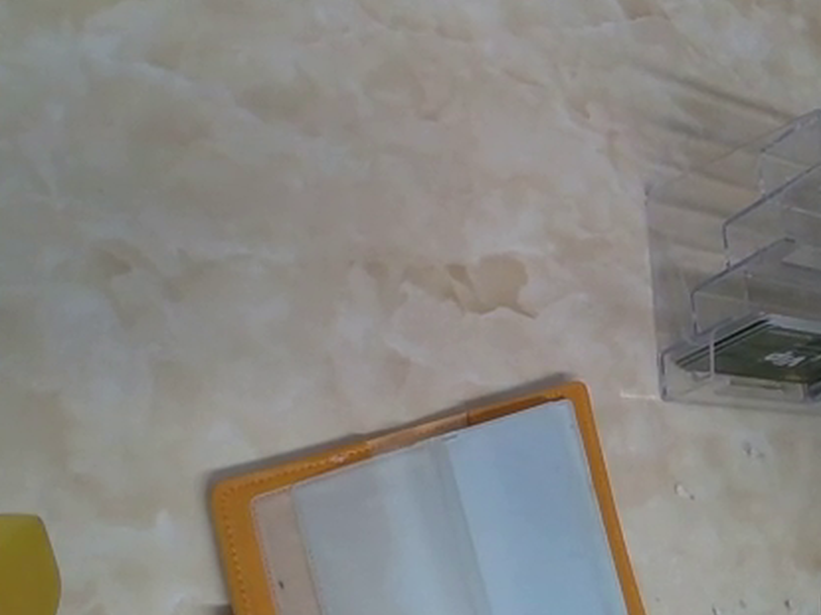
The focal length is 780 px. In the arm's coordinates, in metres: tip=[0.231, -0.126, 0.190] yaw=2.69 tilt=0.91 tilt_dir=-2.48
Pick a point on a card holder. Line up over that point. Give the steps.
Card holder: pixel (430, 578)
Where the gripper would land: (155, 545)
Error right in the image ≈ 0.090 m
Error up in the image ≈ -0.010 m
Image right, in the arm's axes = (cos(yaw), sin(yaw)) = (cos(2.69), sin(2.69)) = (-0.900, 0.436)
Image up, in the arm's axes = (-sin(yaw), cos(yaw)) = (-0.436, -0.900)
Move = error right × image right + error up × image up = 0.090 × (-0.900, 0.436) + (-0.010) × (-0.436, -0.900) = (-0.077, 0.048) m
Target = tip + move = (0.231, -0.126) + (-0.077, 0.048) = (0.154, -0.078) m
Length of the move = √((-0.077)² + 0.048²) = 0.091 m
Lined up before the move (within 0.02 m)? 0.091 ≥ 0.02, so no
